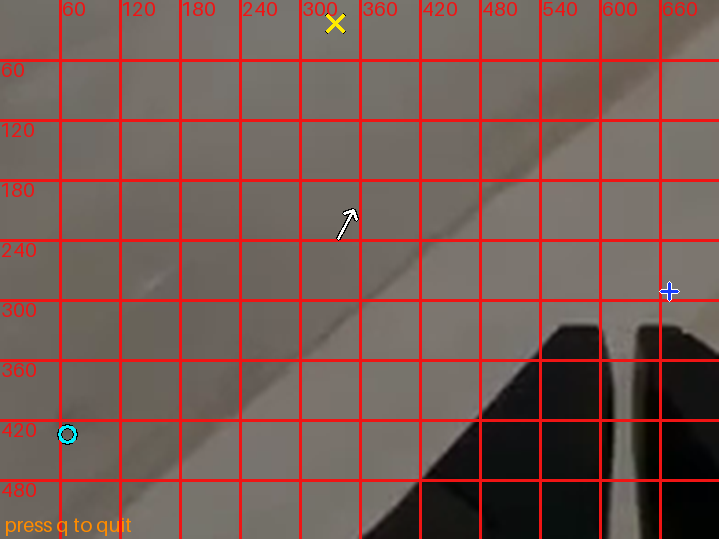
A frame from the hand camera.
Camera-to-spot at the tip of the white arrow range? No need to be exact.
221mm
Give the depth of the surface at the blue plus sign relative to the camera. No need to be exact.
241mm
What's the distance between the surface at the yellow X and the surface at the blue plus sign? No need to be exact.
88mm
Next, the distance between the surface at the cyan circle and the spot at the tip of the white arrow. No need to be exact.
62mm
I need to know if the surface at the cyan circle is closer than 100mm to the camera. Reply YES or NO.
NO
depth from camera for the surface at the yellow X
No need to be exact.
217mm
